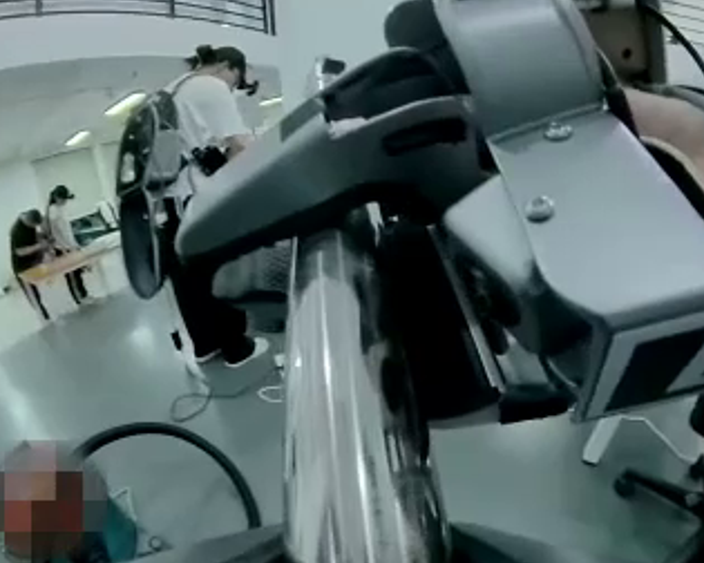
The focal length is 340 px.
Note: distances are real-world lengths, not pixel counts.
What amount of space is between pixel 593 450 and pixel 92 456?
6.742 feet

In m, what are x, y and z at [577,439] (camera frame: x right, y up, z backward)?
(0.899, -0.587, -1.071)

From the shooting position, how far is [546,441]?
108.6 cm

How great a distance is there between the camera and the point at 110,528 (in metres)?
0.64

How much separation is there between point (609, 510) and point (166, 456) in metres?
1.67

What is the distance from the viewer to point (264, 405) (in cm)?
142.8

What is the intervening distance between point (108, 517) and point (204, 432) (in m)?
0.63

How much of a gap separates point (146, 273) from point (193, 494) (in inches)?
37.53

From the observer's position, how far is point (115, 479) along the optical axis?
3.416 feet

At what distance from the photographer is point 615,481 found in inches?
32.75

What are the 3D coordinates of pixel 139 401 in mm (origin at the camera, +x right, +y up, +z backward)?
(-1108, -570, -1516)

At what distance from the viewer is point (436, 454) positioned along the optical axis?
3.582 feet

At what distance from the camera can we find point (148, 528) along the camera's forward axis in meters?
0.85

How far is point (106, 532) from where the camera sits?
613mm

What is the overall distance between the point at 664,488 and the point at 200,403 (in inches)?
74.75

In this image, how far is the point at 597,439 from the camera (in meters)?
0.93

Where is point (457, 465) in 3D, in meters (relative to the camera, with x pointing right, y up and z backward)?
(0.374, -0.642, -1.038)
